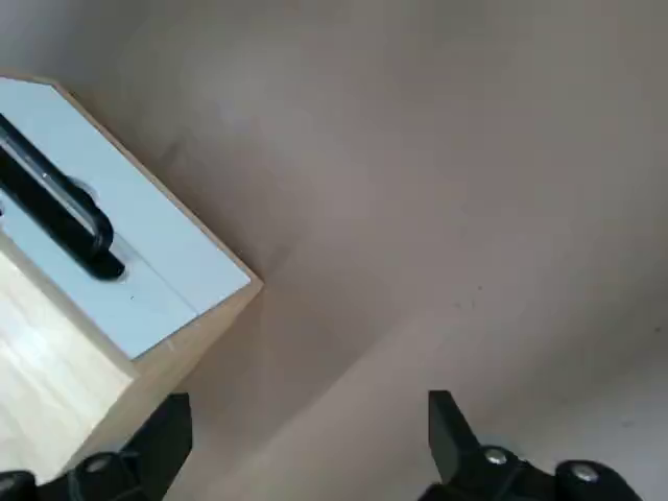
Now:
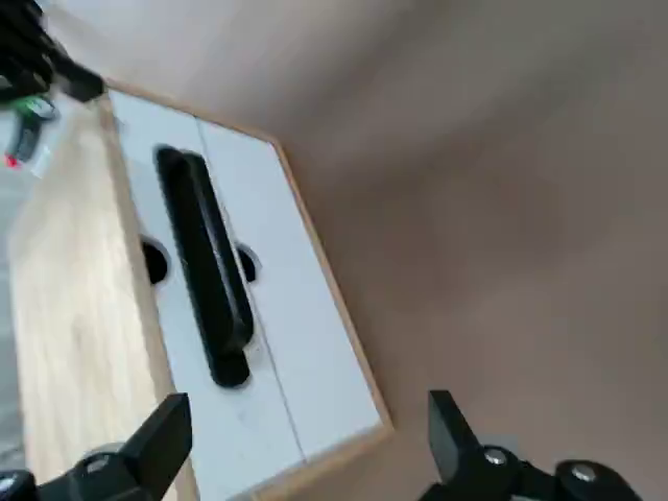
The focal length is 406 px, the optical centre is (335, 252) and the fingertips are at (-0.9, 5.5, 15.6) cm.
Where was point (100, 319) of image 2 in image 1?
out of view
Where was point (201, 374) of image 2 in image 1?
[80, 275]
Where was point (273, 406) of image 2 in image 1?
[155, 284]
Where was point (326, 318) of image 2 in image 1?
[172, 218]
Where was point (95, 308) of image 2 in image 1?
out of view
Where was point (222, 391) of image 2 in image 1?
[104, 283]
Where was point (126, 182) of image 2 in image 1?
out of view
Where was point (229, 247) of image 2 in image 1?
[58, 172]
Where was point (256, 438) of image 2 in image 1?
[151, 307]
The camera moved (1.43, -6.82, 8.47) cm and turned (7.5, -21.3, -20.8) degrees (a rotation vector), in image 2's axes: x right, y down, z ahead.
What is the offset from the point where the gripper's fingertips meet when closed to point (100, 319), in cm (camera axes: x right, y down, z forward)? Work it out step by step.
Match in image 1: out of view, so can't triangulate
Depth: about 28.6 cm
Right of the camera: about -16.7 cm
Down from the camera: about 4.8 cm
From the fingertips = (right, down, depth) - fingertips = (-16.7, 4.8, 28.6) - (-0.9, 5.5, 15.6) = (-15.8, -0.7, 13.0) cm
Between the fingers? no
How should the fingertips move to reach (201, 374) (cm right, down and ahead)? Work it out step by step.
Match in image 1: (80, 275)
Lens distortion: small
With the camera's turn undone = (80, 275) rotated by (-7.5, 21.3, 20.8) degrees = (253, 266)
Shift in y = 266 - 374 = -108 px
Pixels from centre = 266 - 252 = 14 px
Depth = (focal length * move down - pixels from centre * move ahead) / shift = (406 * (-6.82) - 14 * 8.47) / (-108) = (-2768.92 - 118.58) / (-108) = -2887.5 / (-108) = 26.7 cm
Right of the camera = (x - centre x) * depth / focal length = (201 - 335) * 26.7 / 406 = -8.8 cm
Down from the camera = (y - centre y) * depth / focal length = (374 - 252) * 26.7 / 406 = 8.0 cm
From the fingertips = (right, down, depth) - fingertips = (-8.8, 8.0, 26.7) - (-0.9, 5.5, 15.6) = (-7.9, 2.5, 11.1) cm
Between the fingers? no
